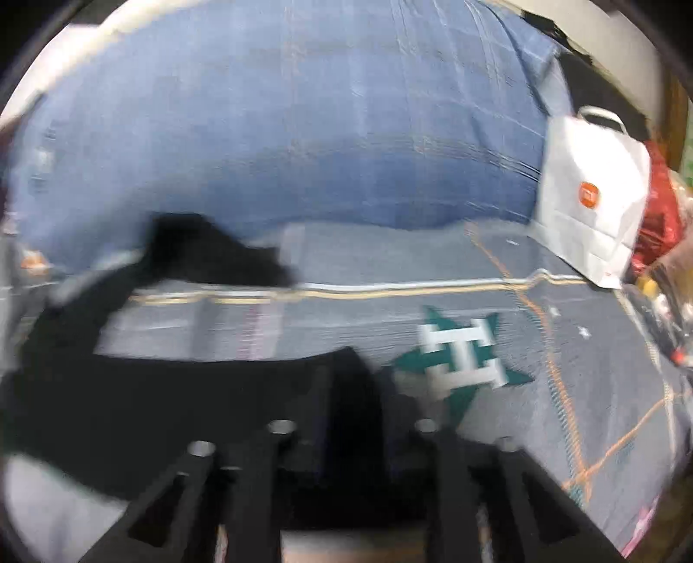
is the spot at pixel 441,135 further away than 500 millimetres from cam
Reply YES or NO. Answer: NO
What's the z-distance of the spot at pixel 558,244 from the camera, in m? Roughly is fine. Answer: 0.29
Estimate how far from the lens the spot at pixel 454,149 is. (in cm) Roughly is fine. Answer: 29
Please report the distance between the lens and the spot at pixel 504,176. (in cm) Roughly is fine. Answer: 31
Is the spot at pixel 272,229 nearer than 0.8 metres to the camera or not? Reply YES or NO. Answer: YES
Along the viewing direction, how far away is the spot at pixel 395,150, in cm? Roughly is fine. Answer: 29
